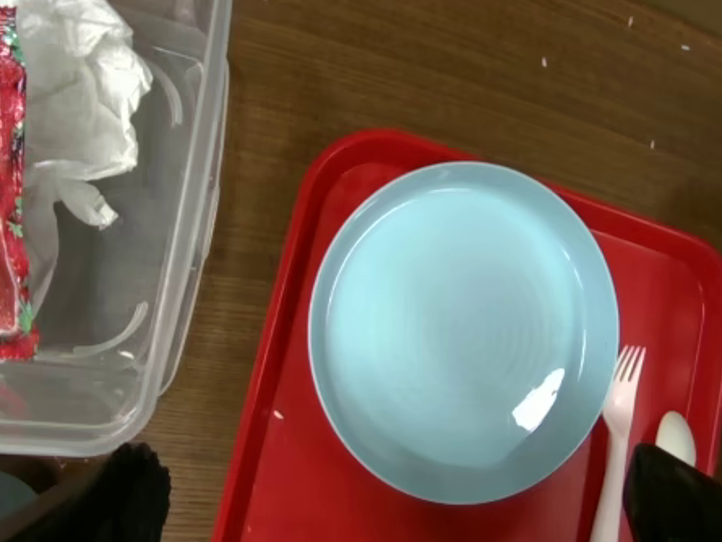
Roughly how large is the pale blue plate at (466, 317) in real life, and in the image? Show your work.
Real span ≈ 18.5 cm
Edge pixels: (463, 163), (463, 502)
Apparent span = 502 - 163 = 339 px
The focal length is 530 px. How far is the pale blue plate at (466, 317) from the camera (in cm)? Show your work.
Depth = focal length × real span / apparent span = 530 × 18.5 / 339 = 28.9 cm
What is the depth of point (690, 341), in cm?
35.6
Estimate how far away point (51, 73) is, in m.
0.219
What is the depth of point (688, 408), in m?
0.352
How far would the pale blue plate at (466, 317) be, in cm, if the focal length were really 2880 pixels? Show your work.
Depth = focal length × real span / apparent span = 2880 × 18.5 / 339 = 157.2 cm
